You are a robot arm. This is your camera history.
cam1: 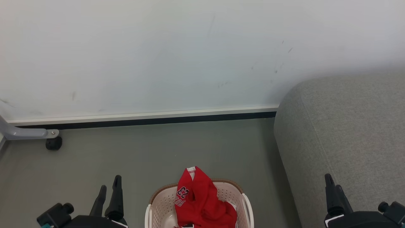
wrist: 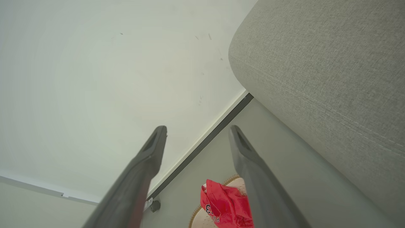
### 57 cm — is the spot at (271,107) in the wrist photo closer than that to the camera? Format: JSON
{"estimate": true}

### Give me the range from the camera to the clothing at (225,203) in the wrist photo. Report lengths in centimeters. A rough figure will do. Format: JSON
{"estimate_cm": 46}

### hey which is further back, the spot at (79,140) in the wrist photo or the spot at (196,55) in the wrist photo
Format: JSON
{"estimate": "spot at (79,140) in the wrist photo"}

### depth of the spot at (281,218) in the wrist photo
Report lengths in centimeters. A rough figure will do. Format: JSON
{"estimate_cm": 5}

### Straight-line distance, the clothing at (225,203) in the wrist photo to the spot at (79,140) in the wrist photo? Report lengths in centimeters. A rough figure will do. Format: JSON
{"estimate_cm": 71}

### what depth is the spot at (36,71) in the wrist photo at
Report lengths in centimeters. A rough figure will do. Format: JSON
{"estimate_cm": 53}

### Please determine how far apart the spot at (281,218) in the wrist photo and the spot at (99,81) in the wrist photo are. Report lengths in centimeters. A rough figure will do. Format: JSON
{"estimate_cm": 70}

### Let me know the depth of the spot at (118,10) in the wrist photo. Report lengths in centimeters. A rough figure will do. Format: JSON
{"estimate_cm": 50}

